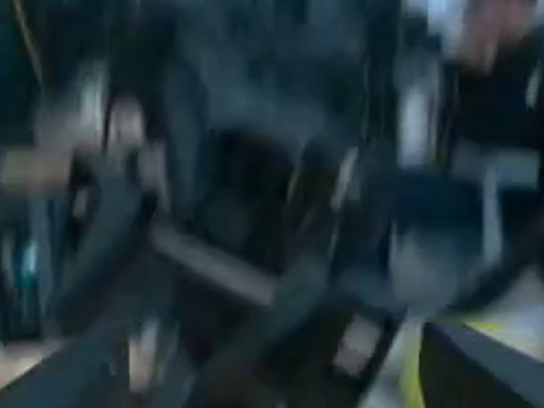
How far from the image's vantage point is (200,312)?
0.349 meters

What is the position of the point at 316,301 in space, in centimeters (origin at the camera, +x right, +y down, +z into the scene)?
(1.9, 4.3, 31.3)

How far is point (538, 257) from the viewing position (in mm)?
627

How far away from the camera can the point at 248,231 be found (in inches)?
13.69

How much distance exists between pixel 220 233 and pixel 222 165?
1.33 inches

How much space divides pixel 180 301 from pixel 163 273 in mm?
17

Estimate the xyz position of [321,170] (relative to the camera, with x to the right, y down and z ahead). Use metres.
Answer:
(0.023, -0.016, 0.339)

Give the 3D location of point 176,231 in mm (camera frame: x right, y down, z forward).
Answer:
(-48, 14, 348)

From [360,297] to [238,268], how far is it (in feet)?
0.198

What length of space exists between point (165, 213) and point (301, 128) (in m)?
0.080

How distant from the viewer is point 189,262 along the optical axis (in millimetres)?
342

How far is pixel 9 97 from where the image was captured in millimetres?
3880

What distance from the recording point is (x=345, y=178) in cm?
34.0

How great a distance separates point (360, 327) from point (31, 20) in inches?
151.22

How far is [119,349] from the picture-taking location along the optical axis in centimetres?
9.3

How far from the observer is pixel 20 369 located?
2.328ft

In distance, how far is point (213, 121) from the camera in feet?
1.130
